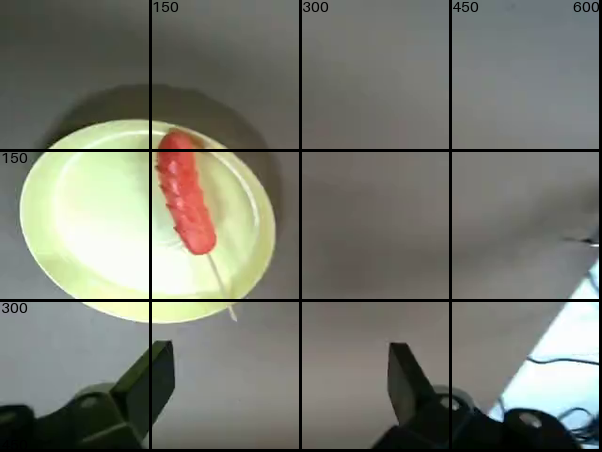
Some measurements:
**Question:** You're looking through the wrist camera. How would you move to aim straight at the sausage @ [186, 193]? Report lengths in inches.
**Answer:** left 2.9 inches, up 2.5 inches

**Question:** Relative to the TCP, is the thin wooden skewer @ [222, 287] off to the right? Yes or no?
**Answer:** no

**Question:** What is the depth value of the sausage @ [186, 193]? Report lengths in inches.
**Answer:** around 10.0 inches

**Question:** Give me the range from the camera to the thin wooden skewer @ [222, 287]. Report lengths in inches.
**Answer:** around 13.1 inches

